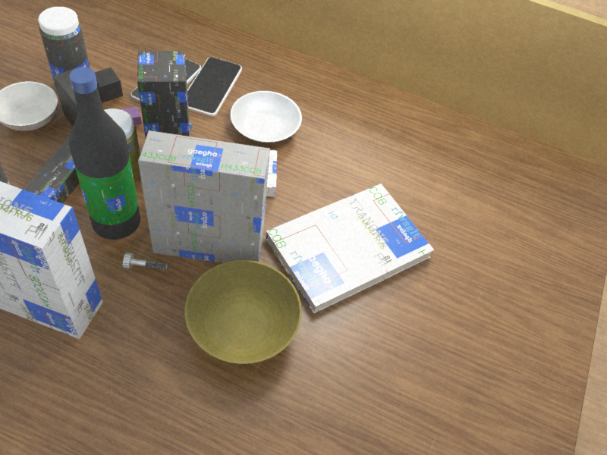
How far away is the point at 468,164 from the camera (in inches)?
46.06

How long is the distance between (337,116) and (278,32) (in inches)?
13.38

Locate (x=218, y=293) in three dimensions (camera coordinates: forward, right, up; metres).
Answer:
(0.943, -0.126, -0.099)

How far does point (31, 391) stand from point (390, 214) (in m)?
0.60

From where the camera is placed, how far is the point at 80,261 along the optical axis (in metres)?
0.81

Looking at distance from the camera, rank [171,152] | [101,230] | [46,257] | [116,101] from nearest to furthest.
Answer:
[46,257] < [171,152] < [101,230] < [116,101]

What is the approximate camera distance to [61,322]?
34.21 inches

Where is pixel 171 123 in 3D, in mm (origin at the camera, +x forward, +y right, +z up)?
(983, -204, 161)

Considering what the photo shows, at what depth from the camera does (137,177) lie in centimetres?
107.4

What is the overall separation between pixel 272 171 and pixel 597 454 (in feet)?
3.58

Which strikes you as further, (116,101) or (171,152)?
(116,101)

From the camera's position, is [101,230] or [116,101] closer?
[101,230]

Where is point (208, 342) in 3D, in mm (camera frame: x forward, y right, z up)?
(892, -134, -162)

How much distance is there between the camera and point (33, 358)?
0.87 metres

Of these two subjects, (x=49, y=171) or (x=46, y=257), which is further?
(x=49, y=171)

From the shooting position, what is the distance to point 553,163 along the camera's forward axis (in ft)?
3.92

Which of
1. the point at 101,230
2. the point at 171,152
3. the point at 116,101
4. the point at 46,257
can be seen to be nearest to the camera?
the point at 46,257

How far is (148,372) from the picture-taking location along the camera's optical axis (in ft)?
2.88

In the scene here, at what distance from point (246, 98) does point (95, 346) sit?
53.2 centimetres

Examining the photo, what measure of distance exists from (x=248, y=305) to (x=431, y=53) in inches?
26.99

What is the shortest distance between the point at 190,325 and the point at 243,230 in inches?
6.03

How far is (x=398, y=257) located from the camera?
1.00 metres

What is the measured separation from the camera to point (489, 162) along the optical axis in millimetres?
1178
